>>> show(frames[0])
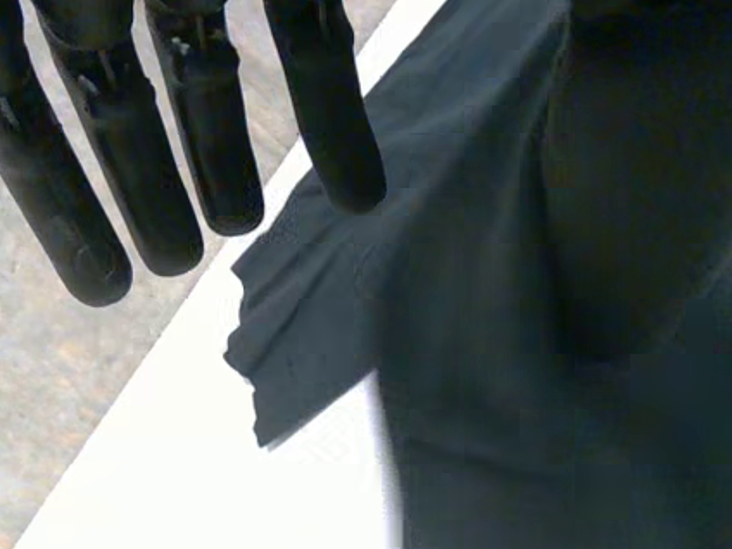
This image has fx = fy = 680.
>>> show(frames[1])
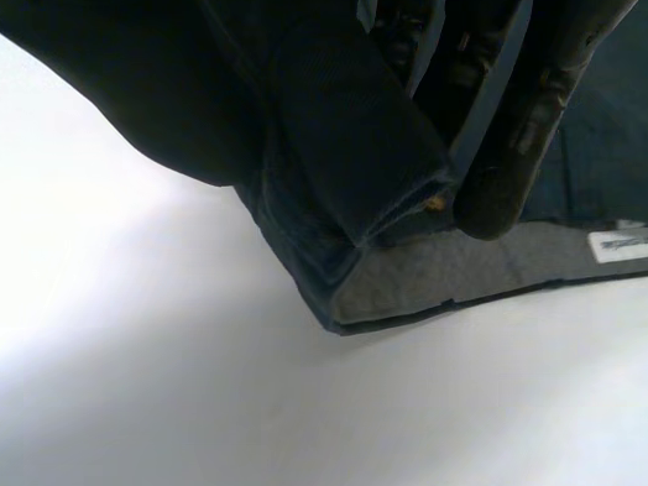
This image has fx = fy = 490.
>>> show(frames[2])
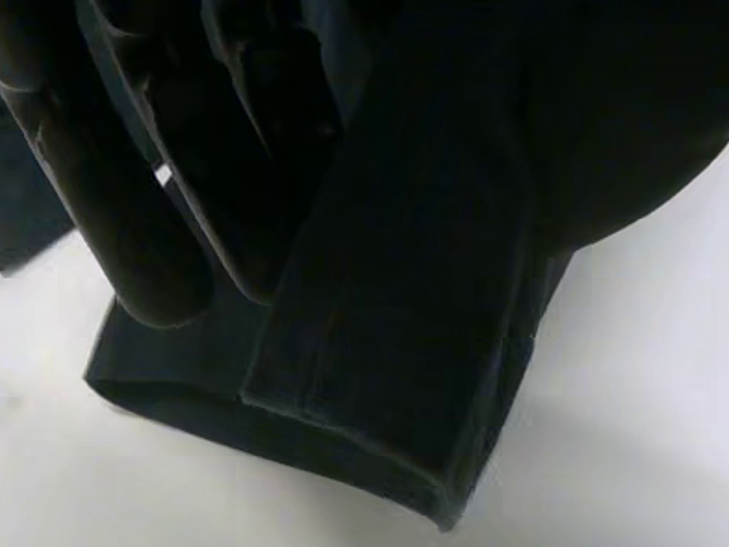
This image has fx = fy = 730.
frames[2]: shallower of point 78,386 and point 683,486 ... point 683,486
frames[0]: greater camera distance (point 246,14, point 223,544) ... point 246,14
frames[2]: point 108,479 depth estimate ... 0.257 metres
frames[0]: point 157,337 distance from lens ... 0.664 metres
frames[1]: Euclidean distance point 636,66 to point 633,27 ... 0.035 metres
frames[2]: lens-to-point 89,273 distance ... 0.302 metres
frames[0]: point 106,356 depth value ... 0.644 metres
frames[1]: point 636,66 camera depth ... 0.344 metres
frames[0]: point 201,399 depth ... 0.482 metres
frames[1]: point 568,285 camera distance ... 0.285 metres
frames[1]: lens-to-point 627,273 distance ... 0.290 metres
